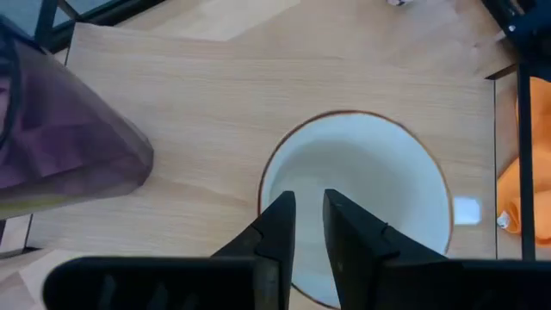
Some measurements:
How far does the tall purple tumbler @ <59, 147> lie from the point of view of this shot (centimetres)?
11.2 cm
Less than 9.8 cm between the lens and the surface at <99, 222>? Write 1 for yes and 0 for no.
0
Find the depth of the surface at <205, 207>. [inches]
9.4 in
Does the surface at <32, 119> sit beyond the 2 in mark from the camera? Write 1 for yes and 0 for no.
1
